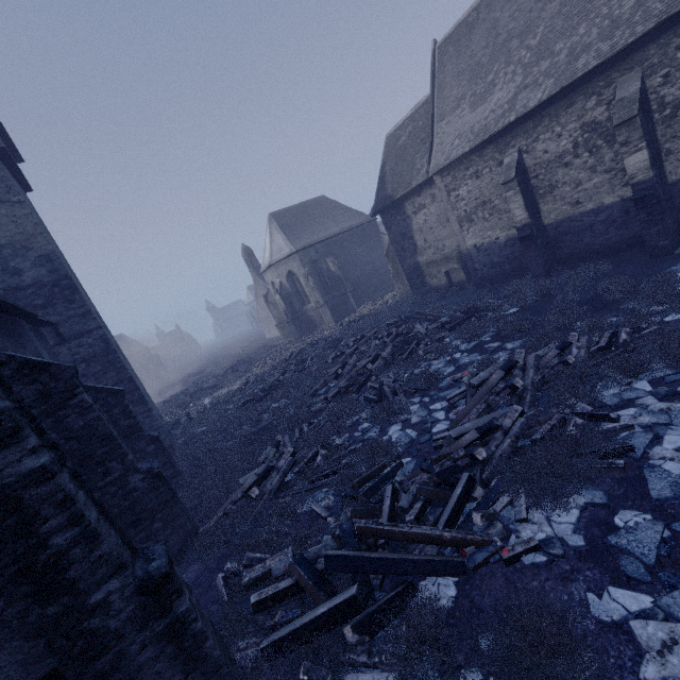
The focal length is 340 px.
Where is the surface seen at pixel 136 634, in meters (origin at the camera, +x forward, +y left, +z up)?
(3.72, 2.22, -3.22)

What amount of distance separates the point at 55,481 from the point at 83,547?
756 mm

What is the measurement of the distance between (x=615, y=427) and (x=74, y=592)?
7.57m

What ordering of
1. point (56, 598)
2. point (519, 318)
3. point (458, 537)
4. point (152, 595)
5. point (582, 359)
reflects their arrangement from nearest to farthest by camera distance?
1. point (56, 598)
2. point (152, 595)
3. point (458, 537)
4. point (582, 359)
5. point (519, 318)

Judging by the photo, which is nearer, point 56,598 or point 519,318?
point 56,598

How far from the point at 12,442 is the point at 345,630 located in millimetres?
4273

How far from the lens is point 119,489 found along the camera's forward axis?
286 inches

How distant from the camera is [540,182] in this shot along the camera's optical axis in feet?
49.0

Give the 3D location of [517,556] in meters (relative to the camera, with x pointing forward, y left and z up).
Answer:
(4.41, -2.31, -2.81)

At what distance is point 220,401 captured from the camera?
21.5 meters

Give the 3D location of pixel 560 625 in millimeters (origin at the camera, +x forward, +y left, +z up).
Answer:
(3373, -2187, -2830)

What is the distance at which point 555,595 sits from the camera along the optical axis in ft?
12.8

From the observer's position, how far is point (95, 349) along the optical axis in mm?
13953

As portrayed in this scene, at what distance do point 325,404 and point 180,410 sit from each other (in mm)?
16632

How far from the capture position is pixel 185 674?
3.92m

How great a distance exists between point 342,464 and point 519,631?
4.57m

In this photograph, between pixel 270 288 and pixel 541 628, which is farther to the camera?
pixel 270 288

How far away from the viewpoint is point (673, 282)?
31.0 ft

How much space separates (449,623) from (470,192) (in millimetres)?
18349

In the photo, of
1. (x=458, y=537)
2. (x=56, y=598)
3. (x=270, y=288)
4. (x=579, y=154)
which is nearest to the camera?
(x=56, y=598)

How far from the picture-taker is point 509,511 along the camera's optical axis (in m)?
5.07

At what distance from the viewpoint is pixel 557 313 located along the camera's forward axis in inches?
412

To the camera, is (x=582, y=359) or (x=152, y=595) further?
(x=582, y=359)
